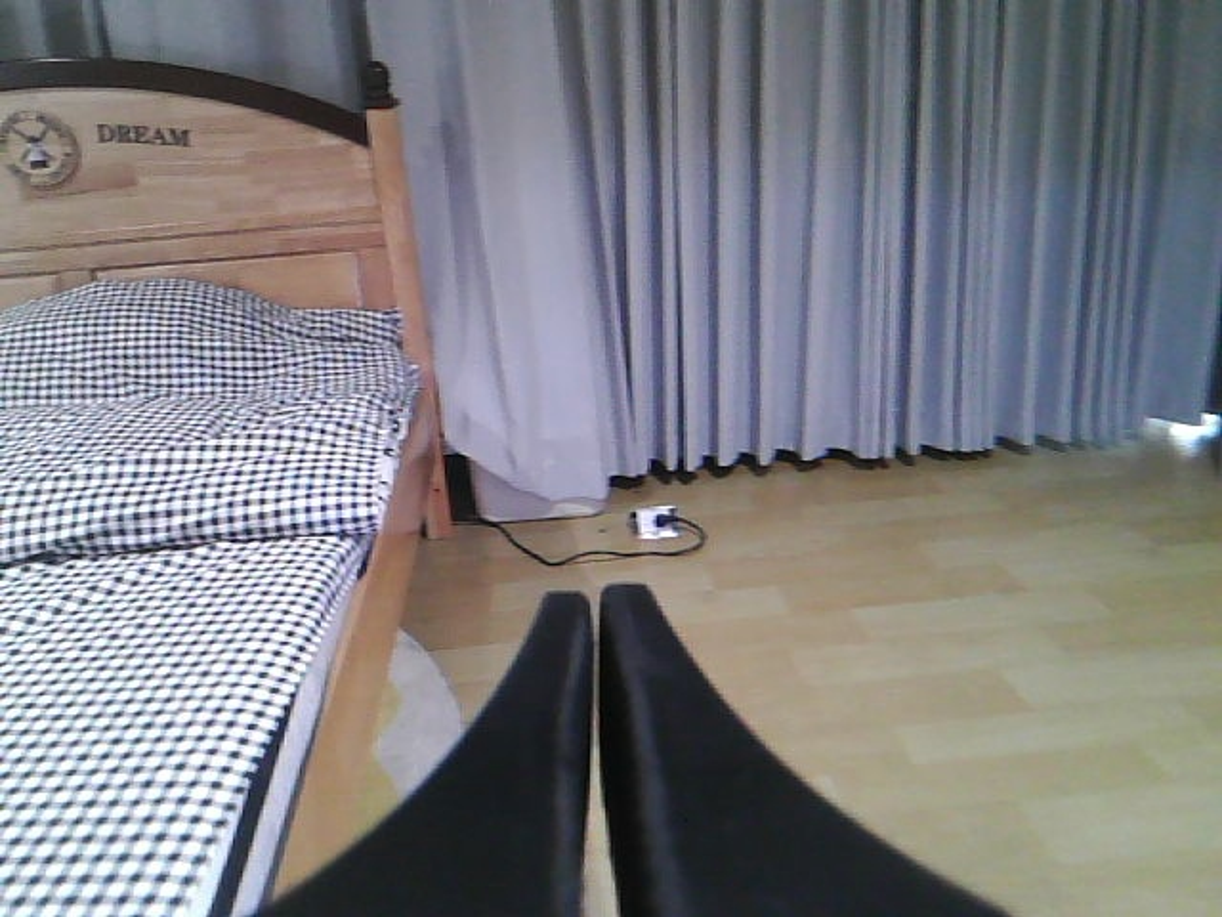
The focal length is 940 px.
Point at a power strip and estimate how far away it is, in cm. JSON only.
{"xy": [652, 524], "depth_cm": 233.9}
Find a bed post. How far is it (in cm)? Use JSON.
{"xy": [379, 100], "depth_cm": 204.4}
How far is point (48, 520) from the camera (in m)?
1.269
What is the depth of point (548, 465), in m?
2.366
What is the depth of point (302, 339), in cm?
204.7
